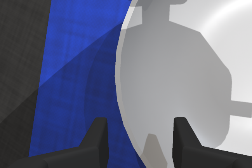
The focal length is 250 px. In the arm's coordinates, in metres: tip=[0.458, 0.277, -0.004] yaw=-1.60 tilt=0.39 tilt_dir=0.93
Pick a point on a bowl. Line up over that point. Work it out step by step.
Bowl: at (216, 79)
Spot straight below the gripper: (154, 126)
Error right in the image ≈ 0.034 m
Error up in the image ≈ 0.027 m
Image right, in the arm's axes = (cos(yaw), sin(yaw)) = (cos(-1.60), sin(-1.60)) = (-0.029, -1.000)
Image up, in the arm's axes = (-sin(yaw), cos(yaw)) = (1.000, -0.029)
Move = error right × image right + error up × image up = 0.034 × (-0.029, -1.000) + 0.027 × (1.000, -0.029) = (0.026, -0.035) m
Goal = tip + move = (0.458, 0.277) + (0.026, -0.035) = (0.484, 0.242) m
Distance to move = √(0.026² + (-0.035)²) = 0.044 m
Lined up before moving (within 0.02 m)? 0.044 ≥ 0.02, so no
